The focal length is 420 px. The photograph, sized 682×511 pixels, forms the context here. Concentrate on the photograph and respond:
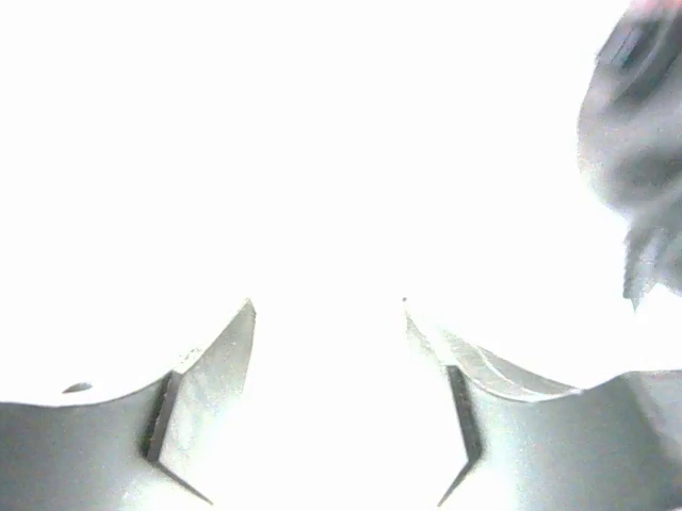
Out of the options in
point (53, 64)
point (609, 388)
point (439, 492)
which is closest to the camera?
point (609, 388)

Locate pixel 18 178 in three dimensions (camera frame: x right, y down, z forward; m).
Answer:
(-0.113, -0.027, 0.143)

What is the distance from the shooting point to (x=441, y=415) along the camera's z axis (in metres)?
0.090

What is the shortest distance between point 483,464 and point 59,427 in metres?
0.059

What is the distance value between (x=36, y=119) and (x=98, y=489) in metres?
0.131

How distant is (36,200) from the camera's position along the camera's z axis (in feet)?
0.477

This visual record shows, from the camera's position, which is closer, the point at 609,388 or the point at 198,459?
the point at 609,388

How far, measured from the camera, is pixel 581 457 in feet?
0.144

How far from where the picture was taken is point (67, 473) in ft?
0.184

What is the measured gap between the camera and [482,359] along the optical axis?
88mm

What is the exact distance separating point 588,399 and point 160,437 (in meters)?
0.071

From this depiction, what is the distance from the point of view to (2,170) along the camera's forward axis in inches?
5.61

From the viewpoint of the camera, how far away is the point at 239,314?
0.132m

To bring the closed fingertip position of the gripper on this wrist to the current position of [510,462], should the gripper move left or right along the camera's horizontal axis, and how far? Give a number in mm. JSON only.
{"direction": "right", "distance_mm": 30}

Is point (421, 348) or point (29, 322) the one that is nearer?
point (421, 348)

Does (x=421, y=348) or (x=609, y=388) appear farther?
(x=421, y=348)

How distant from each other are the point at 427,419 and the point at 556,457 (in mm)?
62

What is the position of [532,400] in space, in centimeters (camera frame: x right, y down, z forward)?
(2.1, 1.7, 4.7)

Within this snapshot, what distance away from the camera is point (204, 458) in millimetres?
99

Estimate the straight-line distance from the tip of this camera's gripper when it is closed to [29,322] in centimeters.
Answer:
11.1

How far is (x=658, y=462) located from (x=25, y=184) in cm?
18.1

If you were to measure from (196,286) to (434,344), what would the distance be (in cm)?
9.4

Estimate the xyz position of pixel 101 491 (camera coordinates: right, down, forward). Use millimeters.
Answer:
(-37, 36, 63)

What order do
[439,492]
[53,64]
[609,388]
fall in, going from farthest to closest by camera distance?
[53,64] → [439,492] → [609,388]

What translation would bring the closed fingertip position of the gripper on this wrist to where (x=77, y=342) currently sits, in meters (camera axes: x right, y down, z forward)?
(-0.094, 0.014, 0.006)

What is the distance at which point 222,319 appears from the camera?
4.81 inches

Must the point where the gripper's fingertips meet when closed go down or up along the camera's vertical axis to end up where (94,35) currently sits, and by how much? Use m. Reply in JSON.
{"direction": "up", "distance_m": 0.090}
